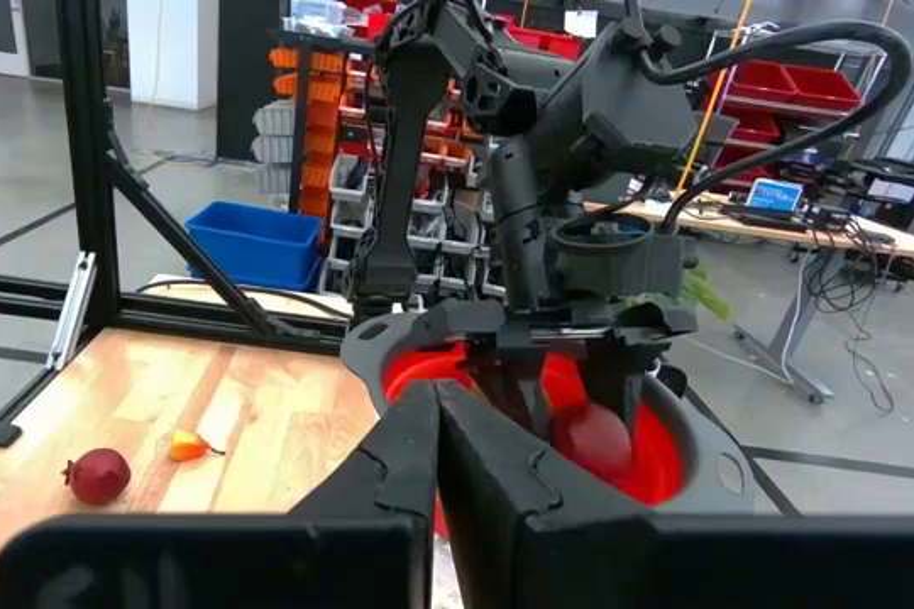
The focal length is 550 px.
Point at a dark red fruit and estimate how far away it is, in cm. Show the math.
Location: (97, 476)
Edges: (86, 454), (111, 500)
Size in the image = √((111 - 86)² + (500 - 454)²) = 52 px
Real size ≈ 4.6 cm
Distance = focal length · real size / size in the image = 550 · 4.6 / 52 = 48.7 cm
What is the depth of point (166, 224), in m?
0.681
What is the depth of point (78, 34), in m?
0.589
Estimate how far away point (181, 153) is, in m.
4.779
